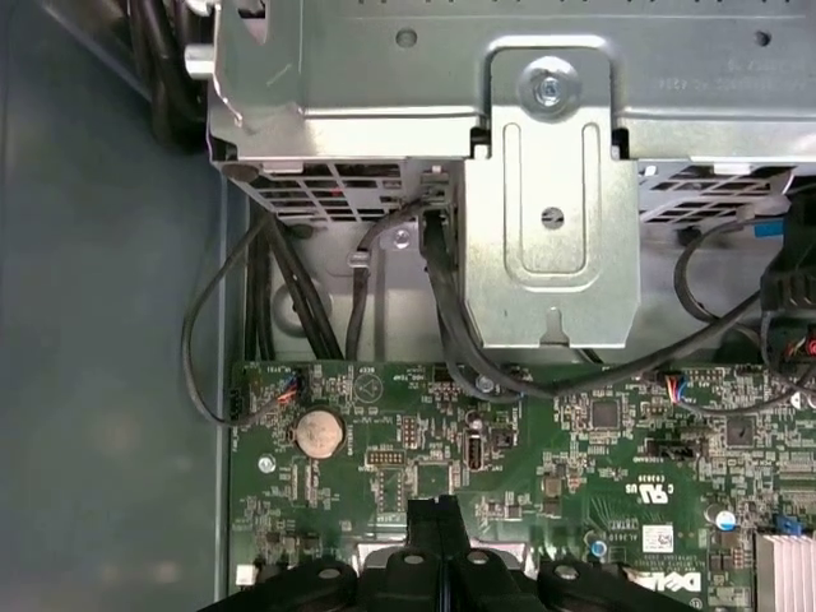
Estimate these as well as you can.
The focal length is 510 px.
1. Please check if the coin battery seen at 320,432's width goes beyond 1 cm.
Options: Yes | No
Yes
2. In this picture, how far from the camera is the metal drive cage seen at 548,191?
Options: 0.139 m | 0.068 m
0.139 m
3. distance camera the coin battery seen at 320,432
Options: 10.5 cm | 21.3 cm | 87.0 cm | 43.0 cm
21.3 cm
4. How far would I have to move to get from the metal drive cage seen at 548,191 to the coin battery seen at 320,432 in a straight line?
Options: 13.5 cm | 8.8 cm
13.5 cm
